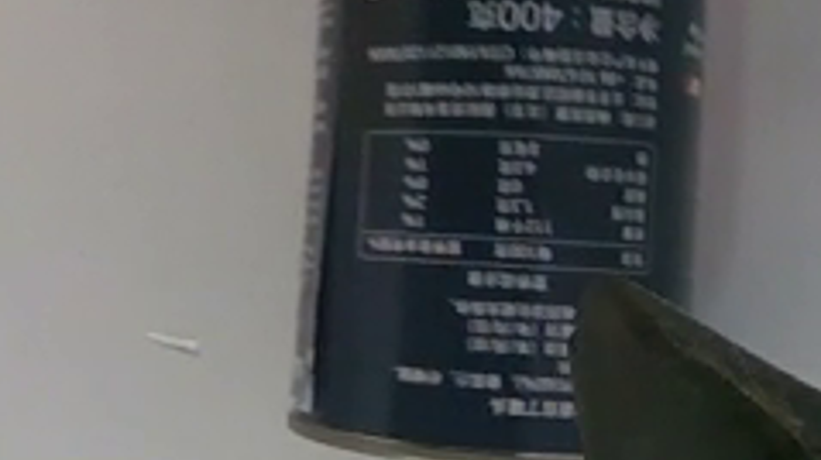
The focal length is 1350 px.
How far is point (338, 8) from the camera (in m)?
0.25
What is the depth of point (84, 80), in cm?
32.6
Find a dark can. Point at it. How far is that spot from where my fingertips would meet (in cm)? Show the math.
Where the fingertips would meet: at (221, 305), depth ≈ 14.9 cm
Dark can: at (513, 8), depth ≈ 22.5 cm
Forward = object depth − fingertip depth = 22.5 − 14.9 = 7.6 cm
Right of the fingertips ≈ 4.8 cm
Down from the fingertips ≈ -4.1 cm
Distance = √(forward² + right² + down²) = √(7.6² + 4.8² + (-4.1)²) = 9.9 cm
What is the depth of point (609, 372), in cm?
13.5
